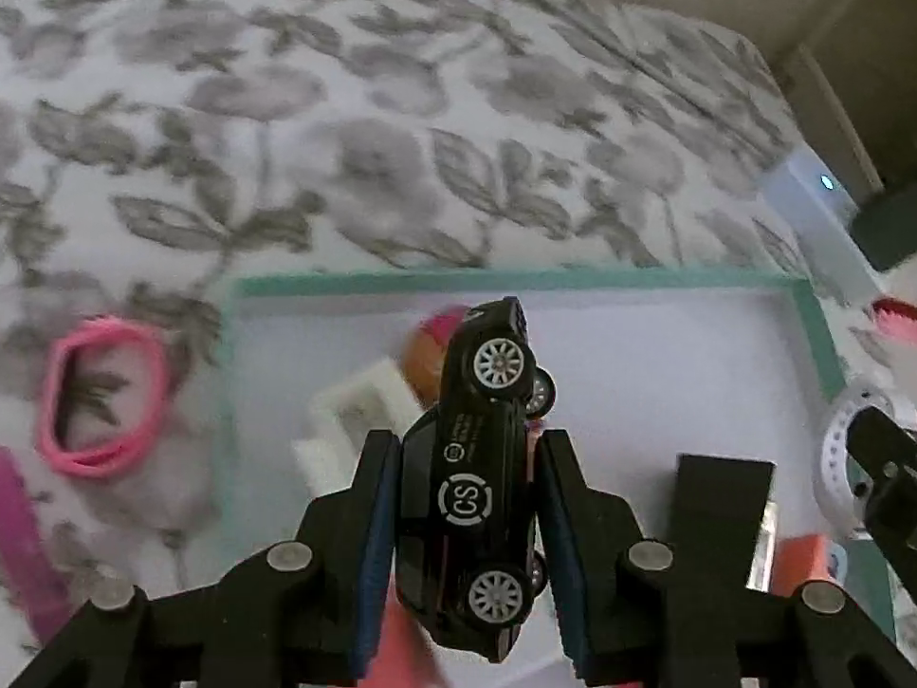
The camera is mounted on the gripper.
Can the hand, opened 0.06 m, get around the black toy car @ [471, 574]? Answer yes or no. yes
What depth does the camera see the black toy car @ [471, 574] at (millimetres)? approximately 99 mm
